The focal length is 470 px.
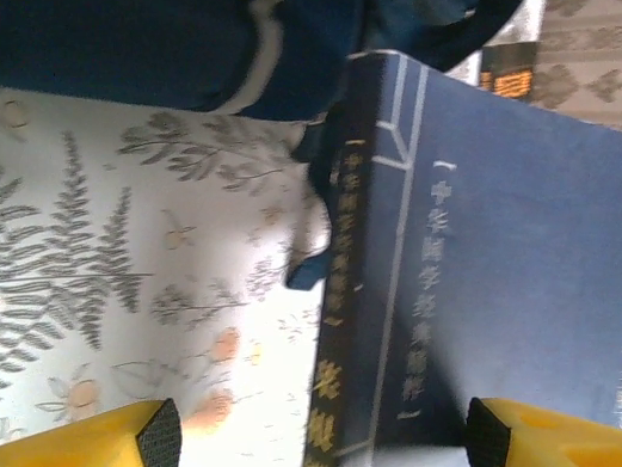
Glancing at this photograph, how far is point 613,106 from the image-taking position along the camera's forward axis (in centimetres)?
68.0

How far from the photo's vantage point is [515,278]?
95 millimetres

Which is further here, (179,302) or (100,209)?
(179,302)

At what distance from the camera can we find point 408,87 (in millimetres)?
82

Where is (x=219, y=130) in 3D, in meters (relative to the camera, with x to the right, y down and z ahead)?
(-0.040, -0.045, 0.206)

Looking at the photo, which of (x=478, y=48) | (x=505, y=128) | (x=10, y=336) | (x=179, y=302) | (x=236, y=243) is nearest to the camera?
(x=505, y=128)

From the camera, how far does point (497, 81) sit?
1.629 ft

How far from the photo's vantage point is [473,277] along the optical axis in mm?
91

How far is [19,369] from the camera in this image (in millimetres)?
151

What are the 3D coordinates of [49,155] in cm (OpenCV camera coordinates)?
(-8.4, -2.5, 14.9)

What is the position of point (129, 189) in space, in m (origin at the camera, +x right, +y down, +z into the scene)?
(-0.068, -0.016, 0.174)

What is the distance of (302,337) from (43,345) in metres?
0.159

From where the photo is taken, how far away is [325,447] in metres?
0.079

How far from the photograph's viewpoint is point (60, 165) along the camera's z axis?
15.3cm

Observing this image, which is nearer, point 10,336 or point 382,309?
point 382,309

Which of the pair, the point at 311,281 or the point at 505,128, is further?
the point at 311,281

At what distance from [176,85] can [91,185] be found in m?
0.059

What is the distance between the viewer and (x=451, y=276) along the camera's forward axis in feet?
0.290

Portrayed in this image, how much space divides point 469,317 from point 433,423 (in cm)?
2.2

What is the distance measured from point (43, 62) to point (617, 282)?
134 millimetres

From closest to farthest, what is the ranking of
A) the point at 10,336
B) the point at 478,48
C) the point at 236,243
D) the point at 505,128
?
the point at 505,128
the point at 10,336
the point at 236,243
the point at 478,48

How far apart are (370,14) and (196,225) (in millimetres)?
120
